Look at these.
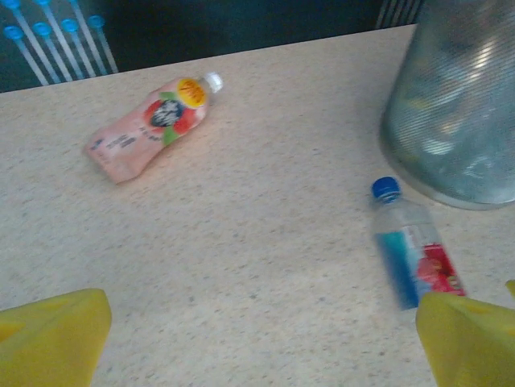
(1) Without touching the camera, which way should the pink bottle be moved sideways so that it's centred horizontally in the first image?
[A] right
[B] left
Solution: [A] right
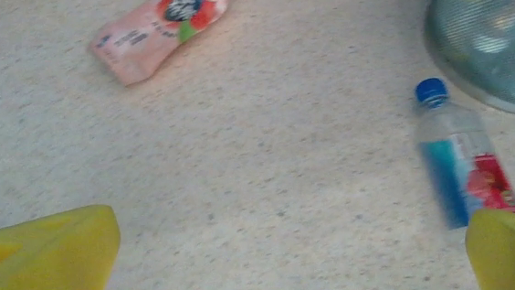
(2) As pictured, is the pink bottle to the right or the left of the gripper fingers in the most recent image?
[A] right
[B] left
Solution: [B] left
